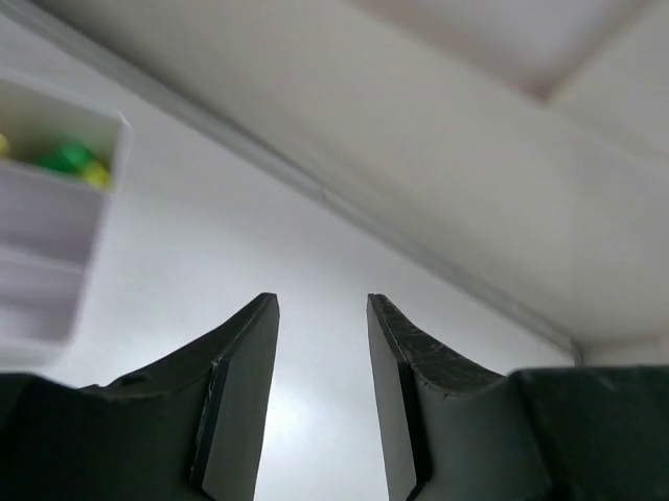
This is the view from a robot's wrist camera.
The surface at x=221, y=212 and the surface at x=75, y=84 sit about 18.7 centimeters from each other.
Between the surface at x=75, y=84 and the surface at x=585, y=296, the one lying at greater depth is the surface at x=585, y=296.
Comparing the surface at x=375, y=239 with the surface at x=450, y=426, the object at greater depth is the surface at x=375, y=239.
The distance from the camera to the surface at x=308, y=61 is 40.9 centimeters.
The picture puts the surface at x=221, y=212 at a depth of 44.5 centimeters.
